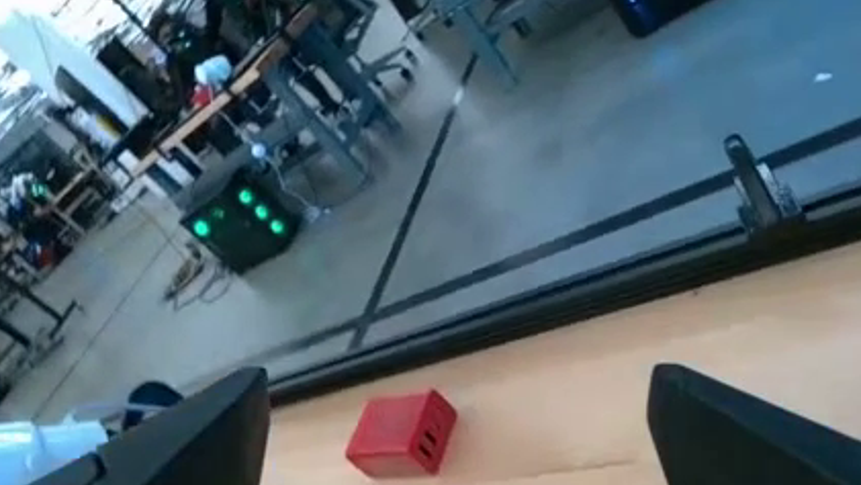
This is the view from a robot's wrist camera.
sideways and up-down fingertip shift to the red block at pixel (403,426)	0.4 inches to the left; 6.4 inches down
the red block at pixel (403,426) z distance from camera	15.5 inches
